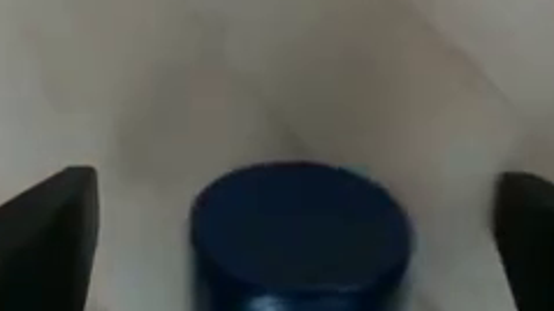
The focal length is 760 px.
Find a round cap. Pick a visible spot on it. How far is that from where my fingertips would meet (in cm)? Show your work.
Where the fingertips would meet: pixel (302, 201), depth ~ 10.9 cm
Round cap: pixel (297, 242), depth ~ 9.5 cm
Forward = object depth - fingertip depth = 9.5 - 10.9 = -1.4 cm
Right of the fingertips ~ -0.2 cm
Down from the fingertips ~ 0.3 cm
Straight-line distance = sqrt(forward**2 + right**2 + down**2) = sqrt((-1.4)**2 + (-0.2)**2 + 0.3**2) = 1.4 cm
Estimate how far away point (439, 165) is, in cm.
10.6
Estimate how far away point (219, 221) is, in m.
0.098
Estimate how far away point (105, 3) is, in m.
0.105
